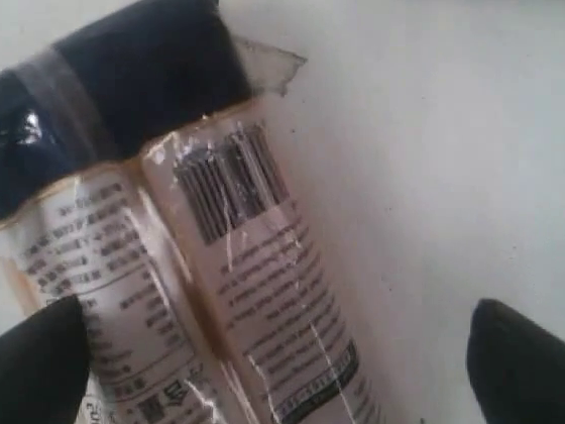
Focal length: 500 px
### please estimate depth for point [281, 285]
Maybe 13.5cm.

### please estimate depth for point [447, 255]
Maybe 19.7cm.

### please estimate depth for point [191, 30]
Maybe 13.4cm.

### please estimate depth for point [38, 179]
Maybe 10.8cm.

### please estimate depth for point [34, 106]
Maybe 11.1cm.

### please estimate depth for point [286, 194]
Maybe 14.0cm.

